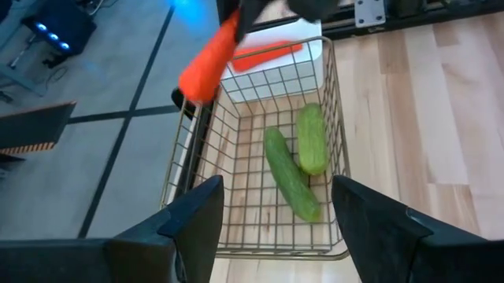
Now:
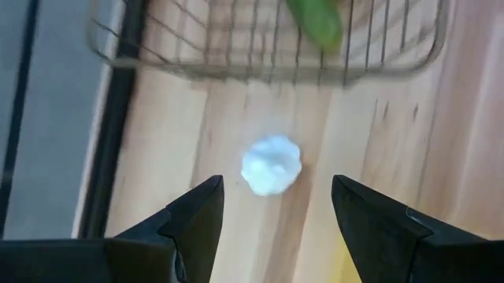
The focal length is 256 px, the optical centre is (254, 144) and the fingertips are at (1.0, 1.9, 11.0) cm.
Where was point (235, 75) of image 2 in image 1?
[249, 249]
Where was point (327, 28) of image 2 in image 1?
[308, 210]
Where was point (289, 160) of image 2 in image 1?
out of view
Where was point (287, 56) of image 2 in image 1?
[287, 227]
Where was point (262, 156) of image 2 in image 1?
out of view
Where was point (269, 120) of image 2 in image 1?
out of view
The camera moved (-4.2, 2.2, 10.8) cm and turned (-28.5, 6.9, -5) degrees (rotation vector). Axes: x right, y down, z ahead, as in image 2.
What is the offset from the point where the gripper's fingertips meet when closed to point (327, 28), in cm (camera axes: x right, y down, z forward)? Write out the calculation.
Same point in image 1: (308, 210)
Lens distortion: small
With the camera's turn undone = (308, 210) rotated by (28.5, -6.9, 5) degrees = (275, 83)
Parallax in y = 83 - 28 = 55 px
Pixels from centre = 83 - 144 = -61 px
Depth = (focal length * move down - pixels from centre * move ahead) / parallax = (256 * 2.2 - (-61) * 10.8) / 55 = (563.2 - (-658.8)) / 55 = 1222 / 55 = 22.2 cm
Right of the camera = (x - centre x) * depth / focal length = (327 - 254) * 22.2 / 256 = 6.3 cm
Down from the camera = (y - centre y) * depth / focal length = (28 - 144) * 22.2 / 256 = -10.1 cm
From the fingertips = (right, down, depth) - fingertips = (6.3, -10.1, 22.2) - (1.0, 1.9, 11.0) = (5.3, -12.0, 11.2) cm
Between the fingers? no
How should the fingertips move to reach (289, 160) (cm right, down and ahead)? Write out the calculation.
Same point in image 1: out of view, so can't triangulate
Depth by eye: about 23.7 cm
Right of the camera = (x - centre x) * depth / focal length = (289 - 254) * 23.7 / 256 = 3.2 cm
Down from the camera = (y - centre y) * depth / focal length = (160 - 144) * 23.7 / 256 = 1.5 cm
From the fingertips = (right, down, depth) - fingertips = (3.2, 1.5, 23.7) - (1.0, 1.9, 11.0) = (2.2, -0.4, 12.7) cm
Between the fingers? no
